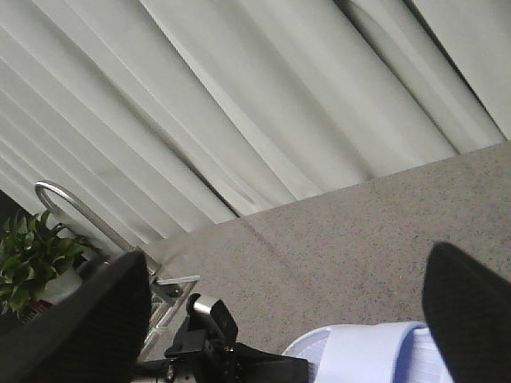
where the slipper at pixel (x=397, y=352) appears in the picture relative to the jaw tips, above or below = below
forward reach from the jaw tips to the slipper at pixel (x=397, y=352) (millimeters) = 144
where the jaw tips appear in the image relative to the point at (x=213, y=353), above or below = above
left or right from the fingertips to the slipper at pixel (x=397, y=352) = right
